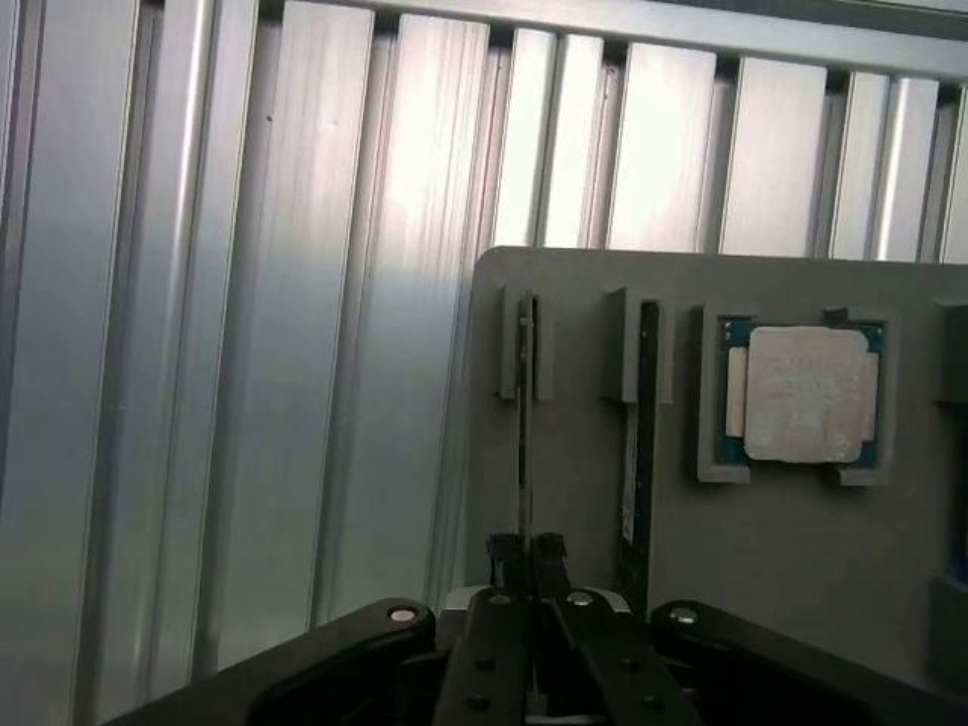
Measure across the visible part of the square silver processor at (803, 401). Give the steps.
Physical size ≈ 4.3 cm
Endpoints: (803, 327), (803, 462)
Apparent size = 462 - 327 = 135 px
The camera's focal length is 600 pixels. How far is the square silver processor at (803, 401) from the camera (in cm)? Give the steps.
Depth = focal length × physical size / apparent size = 600 × 4.3 / 135 = 19.1 cm
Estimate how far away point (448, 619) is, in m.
0.107
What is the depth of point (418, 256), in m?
0.205
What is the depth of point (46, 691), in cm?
20.6
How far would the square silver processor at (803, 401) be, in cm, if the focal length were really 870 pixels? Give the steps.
Depth = focal length × physical size / apparent size = 870 × 4.3 / 135 = 27.7 cm
